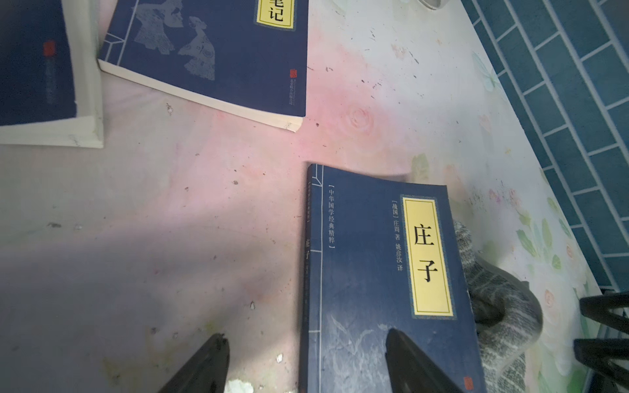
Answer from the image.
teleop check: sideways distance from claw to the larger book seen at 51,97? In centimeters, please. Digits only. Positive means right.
-11.8

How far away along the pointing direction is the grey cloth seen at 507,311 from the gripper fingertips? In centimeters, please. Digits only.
6.4

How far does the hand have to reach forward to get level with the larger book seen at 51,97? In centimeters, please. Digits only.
5.1

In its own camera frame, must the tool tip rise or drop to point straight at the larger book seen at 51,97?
up

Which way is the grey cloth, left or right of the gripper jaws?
right

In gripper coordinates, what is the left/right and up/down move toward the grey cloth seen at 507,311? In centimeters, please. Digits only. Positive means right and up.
[16.6, -6.4]

